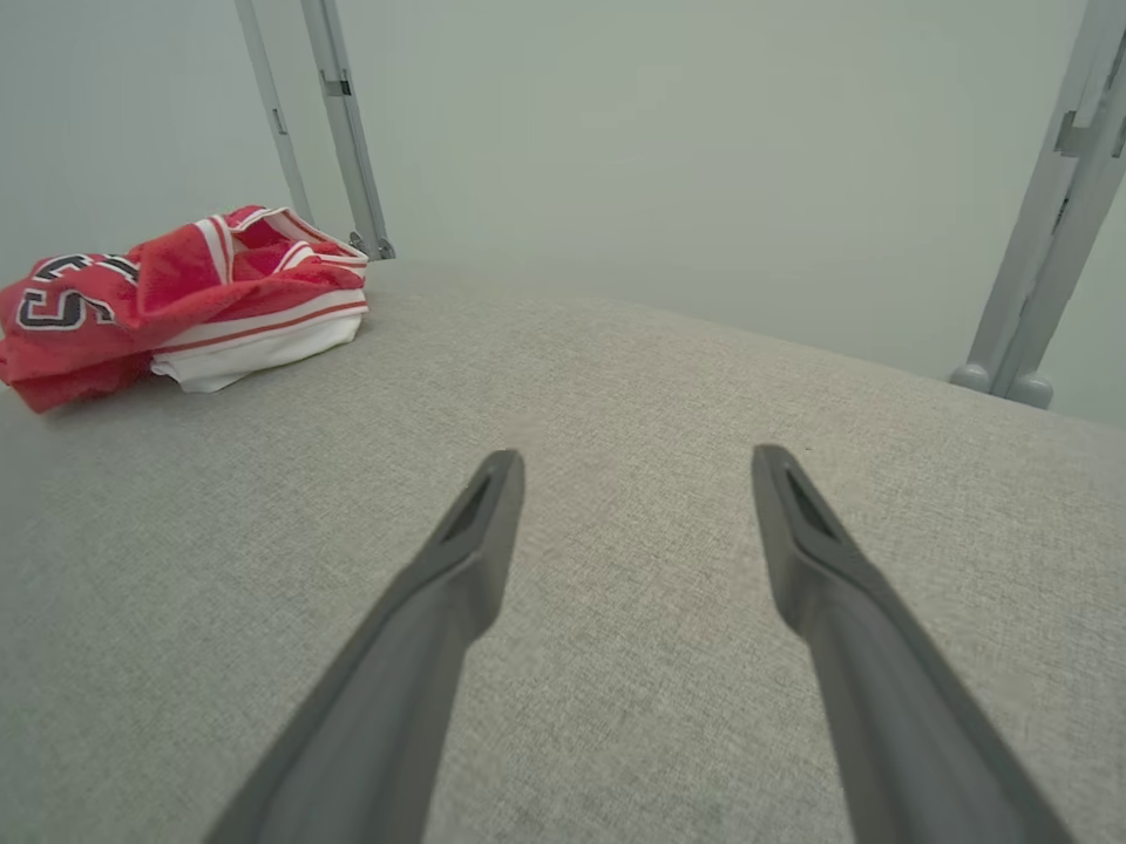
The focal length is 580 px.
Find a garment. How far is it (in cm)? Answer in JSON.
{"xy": [173, 305], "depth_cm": 30.2}
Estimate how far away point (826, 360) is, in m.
0.405
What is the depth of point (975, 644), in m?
0.200
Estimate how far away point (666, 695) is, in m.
0.188
